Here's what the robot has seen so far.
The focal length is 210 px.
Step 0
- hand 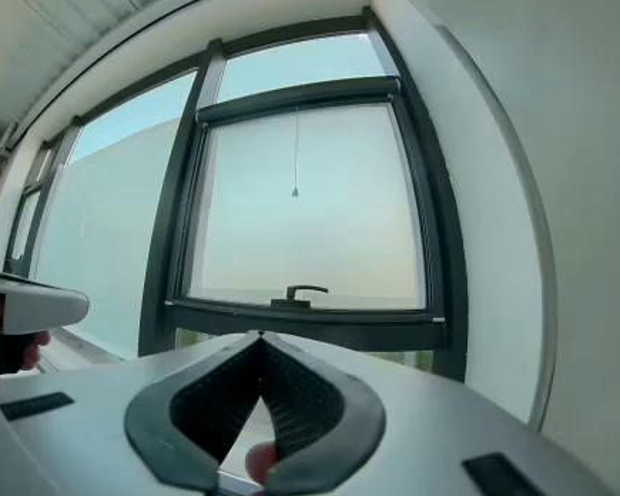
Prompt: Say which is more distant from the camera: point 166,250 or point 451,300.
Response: point 166,250

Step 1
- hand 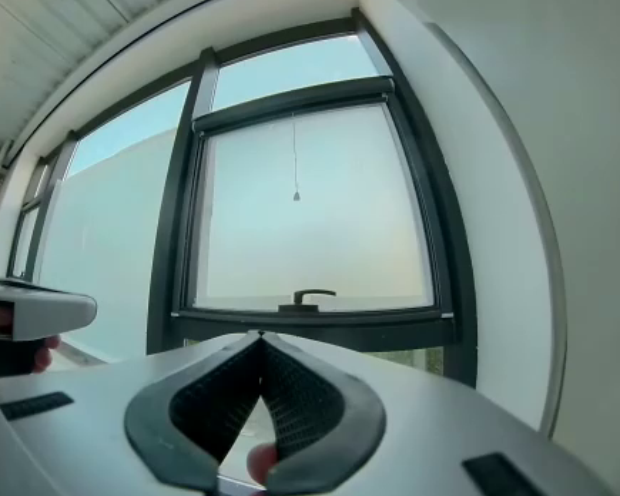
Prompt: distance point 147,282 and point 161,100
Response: 122.2 centimetres

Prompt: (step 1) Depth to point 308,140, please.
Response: 78.3 centimetres

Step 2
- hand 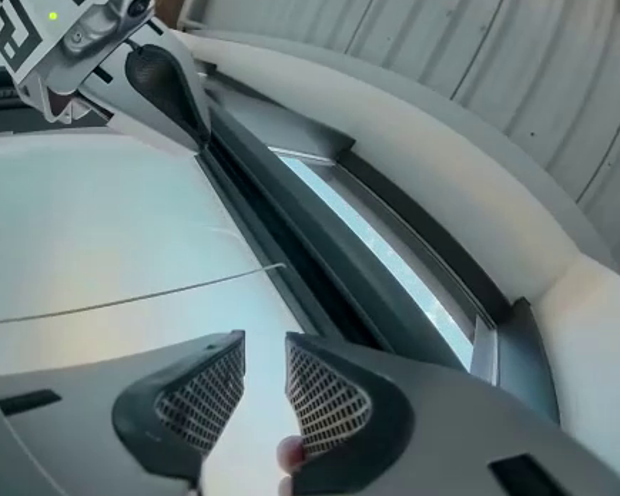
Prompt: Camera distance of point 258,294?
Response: 23.5 centimetres

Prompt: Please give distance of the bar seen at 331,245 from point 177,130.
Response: 14.3 centimetres

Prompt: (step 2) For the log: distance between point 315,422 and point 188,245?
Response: 21.2 centimetres

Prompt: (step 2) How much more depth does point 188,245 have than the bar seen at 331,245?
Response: 4.3 centimetres

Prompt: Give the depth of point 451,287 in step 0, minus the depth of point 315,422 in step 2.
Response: 43.4 centimetres

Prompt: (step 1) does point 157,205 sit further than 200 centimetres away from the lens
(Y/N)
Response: N

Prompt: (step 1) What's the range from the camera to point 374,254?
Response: 66.9 centimetres

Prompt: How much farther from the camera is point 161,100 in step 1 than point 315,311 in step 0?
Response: 42.0 centimetres

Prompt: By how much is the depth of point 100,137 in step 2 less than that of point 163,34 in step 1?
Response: 49.1 centimetres

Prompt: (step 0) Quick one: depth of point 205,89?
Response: 79.4 centimetres

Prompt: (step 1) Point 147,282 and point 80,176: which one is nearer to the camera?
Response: point 147,282

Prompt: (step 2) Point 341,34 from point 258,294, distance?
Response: 161.9 centimetres

